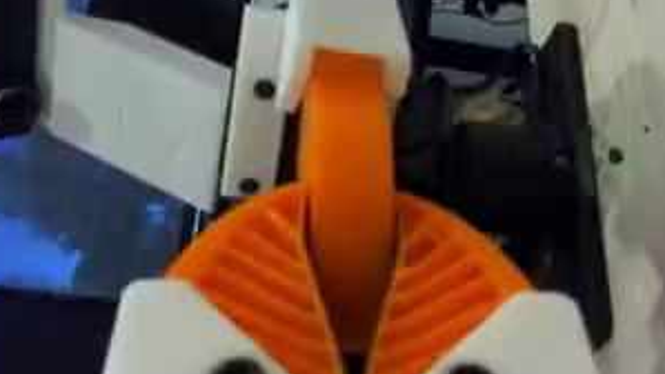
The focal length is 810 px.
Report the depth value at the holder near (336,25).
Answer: 0.243 m
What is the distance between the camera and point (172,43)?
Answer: 0.344 m
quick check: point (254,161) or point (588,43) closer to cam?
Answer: point (254,161)
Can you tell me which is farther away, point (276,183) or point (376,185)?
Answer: point (276,183)
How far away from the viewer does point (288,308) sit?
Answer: 0.165 m
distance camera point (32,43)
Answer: 0.332 m
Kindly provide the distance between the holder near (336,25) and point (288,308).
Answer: 0.107 m
